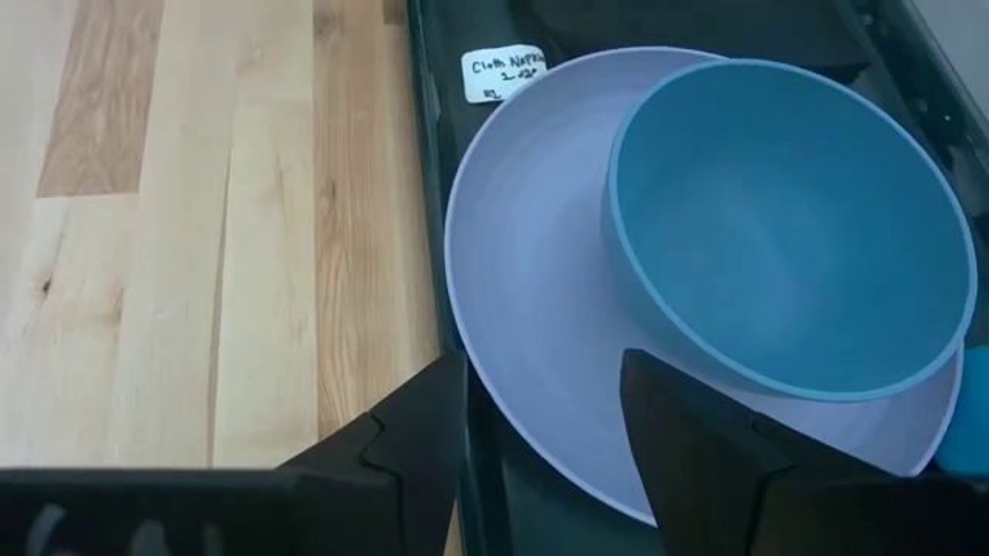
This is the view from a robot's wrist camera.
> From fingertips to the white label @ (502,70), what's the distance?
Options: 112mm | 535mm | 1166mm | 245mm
245mm
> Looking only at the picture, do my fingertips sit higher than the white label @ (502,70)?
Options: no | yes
no
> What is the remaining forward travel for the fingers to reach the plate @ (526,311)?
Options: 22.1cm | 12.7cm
12.7cm
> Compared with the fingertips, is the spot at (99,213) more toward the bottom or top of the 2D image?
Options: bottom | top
top
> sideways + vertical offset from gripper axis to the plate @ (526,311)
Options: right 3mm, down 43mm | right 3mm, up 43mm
right 3mm, down 43mm
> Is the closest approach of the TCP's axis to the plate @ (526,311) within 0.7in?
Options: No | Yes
No
